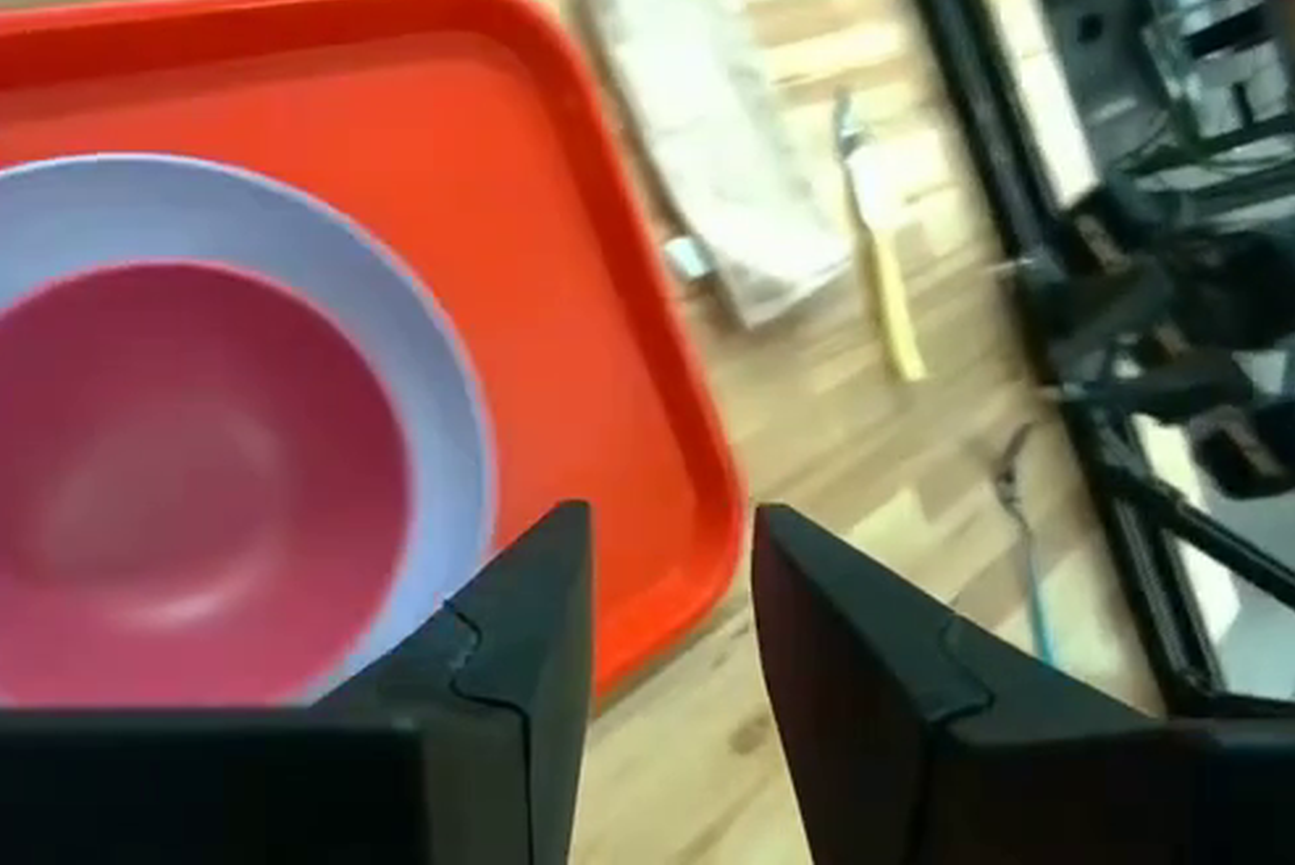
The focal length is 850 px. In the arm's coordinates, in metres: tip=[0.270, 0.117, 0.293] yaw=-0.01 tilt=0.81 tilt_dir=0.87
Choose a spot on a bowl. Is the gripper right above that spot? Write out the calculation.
Bowl: at (143, 482)
Going straight down, the gripper lands at: (249, 590)
Offset right in the picture ≈ -0.040 m
Offset up in the picture ≈ 0.039 m
Picture right, in the arm's axes = (cos(yaw), sin(yaw)) = (cos(-0.01), sin(-0.01)) = (1.000, -0.010)
Picture up, in the arm's axes = (-sin(yaw), cos(yaw)) = (0.010, 1.000)
Move = offset right * picture right + offset up * picture up = -0.040 * (1.000, -0.010) + 0.039 * (0.010, 1.000) = (-0.040, 0.039) m
New position = tip + move = (0.270, 0.117) + (-0.040, 0.039) = (0.230, 0.156) m
Distance to move = sqrt((-0.040)^2 + 0.039^2) = 0.056 m
Lined up (within 0.02 m)? 0.056 >= 0.02, so no
